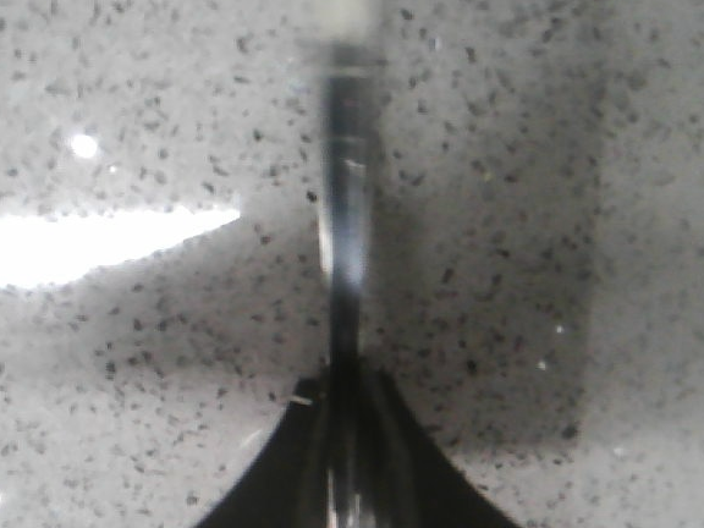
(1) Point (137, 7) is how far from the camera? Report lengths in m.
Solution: 0.100 m
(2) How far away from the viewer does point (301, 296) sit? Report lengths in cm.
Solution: 11.8 cm
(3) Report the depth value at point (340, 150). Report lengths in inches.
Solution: 4.3 in
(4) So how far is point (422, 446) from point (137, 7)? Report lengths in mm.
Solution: 84 mm
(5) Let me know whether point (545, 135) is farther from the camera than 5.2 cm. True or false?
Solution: True
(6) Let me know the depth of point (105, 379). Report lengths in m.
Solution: 0.120 m
